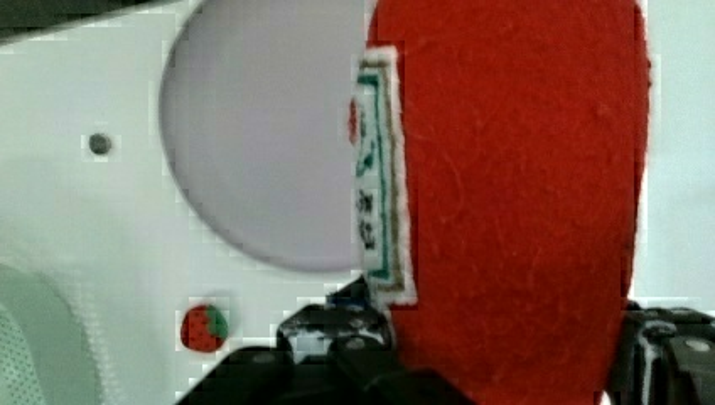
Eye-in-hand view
Say the depth of the spot at (69, 196). Roughly is fine.
42 centimetres

Which of the spot at (542, 145) and the spot at (235, 178) is the camera farther from?
The spot at (235, 178)

I'd like to know how much farther the spot at (134, 151) is than the spot at (452, 286) from where the camera is. Roughly is fine.
31 centimetres

